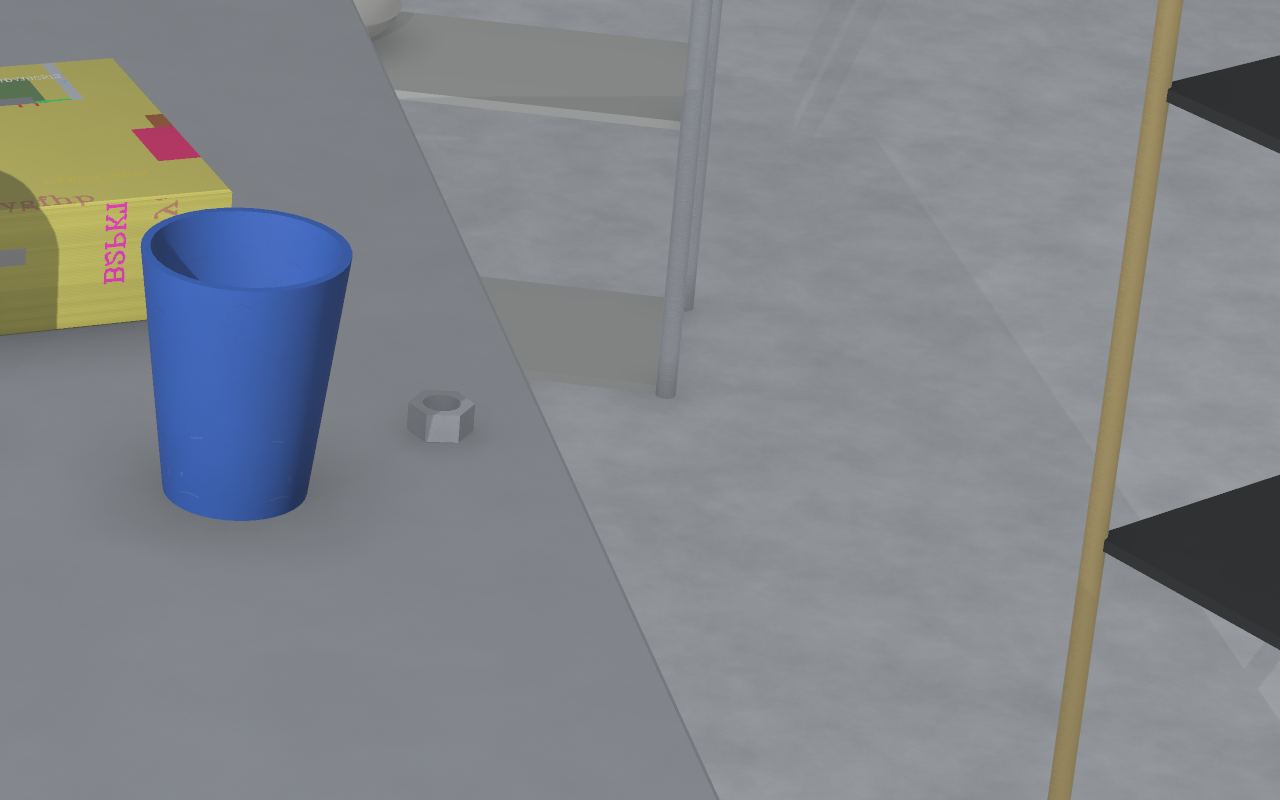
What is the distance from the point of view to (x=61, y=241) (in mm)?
1537

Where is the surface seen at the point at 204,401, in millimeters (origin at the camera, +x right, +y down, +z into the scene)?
(-136, 0, 1414)

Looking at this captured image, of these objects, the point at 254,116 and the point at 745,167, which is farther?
the point at 745,167

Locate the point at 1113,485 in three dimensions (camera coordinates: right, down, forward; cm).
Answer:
(26.7, 4.8, 255.1)

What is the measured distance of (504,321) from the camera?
344.2cm

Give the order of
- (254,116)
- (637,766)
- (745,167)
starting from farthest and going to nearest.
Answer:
(745,167), (254,116), (637,766)

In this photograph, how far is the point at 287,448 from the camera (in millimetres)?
1428

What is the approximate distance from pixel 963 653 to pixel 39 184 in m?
1.560

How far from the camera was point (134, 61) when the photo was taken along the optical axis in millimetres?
1791

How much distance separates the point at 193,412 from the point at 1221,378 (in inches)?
84.10

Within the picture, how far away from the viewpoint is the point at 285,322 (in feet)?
4.596

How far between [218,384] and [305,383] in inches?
1.11

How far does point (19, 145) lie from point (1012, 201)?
2251 mm

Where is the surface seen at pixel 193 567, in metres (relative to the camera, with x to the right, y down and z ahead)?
(-0.138, 0.052, 1.404)

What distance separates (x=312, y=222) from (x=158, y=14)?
41.9cm

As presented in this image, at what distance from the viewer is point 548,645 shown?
54.22 inches

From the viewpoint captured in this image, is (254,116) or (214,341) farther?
(254,116)

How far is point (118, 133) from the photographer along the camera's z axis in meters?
1.594

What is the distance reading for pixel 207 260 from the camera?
144.9cm

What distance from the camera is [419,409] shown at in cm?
149.7

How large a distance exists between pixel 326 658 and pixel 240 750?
0.206 ft

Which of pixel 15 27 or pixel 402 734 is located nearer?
pixel 402 734

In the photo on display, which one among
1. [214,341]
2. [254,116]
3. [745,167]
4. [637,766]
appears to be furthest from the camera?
[745,167]
